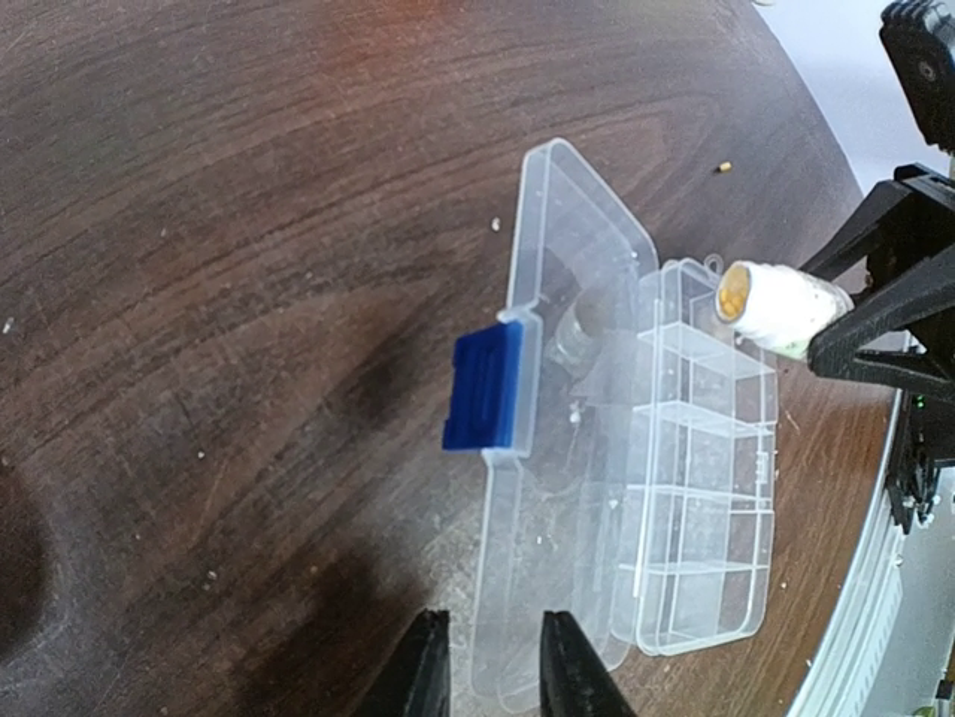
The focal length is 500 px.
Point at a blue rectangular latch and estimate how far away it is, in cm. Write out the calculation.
Pixel: (479, 421)
Edges: (477, 448), (489, 328)
Span in pixels = √((489 - 477)² + (448 - 328)²) = 121 px
Physical span ≈ 2.3 cm
Distance = focal length · physical span / span in pixels = 500 · 2.3 / 121 = 9.5 cm
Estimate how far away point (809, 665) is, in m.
0.205
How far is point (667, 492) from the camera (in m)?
0.136
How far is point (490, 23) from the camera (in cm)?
15.9
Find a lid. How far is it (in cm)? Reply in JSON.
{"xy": [588, 399], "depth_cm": 12.8}
